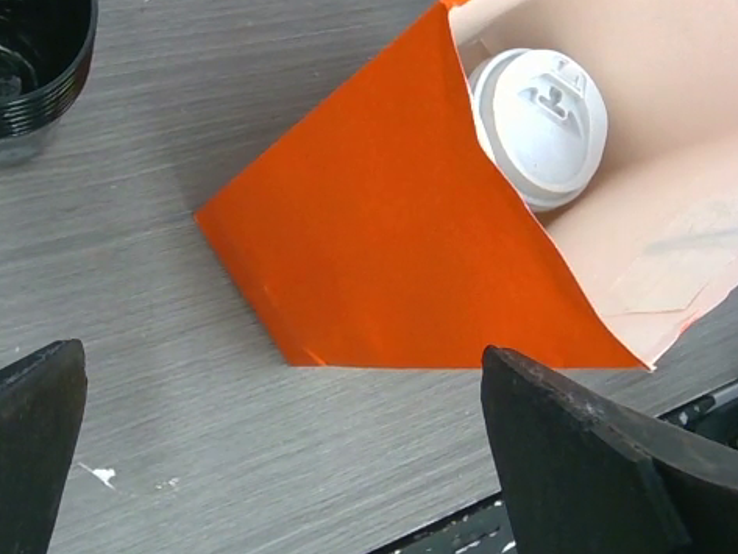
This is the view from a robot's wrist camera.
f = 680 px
which farther the surface at 188,75 vs the surface at 406,278: the surface at 188,75
the surface at 317,120 distance from lens: 23.6 centimetres
the surface at 94,503 depth from viewpoint: 35.1 centimetres
distance from camera to the surface at 192,390: 38.3 centimetres
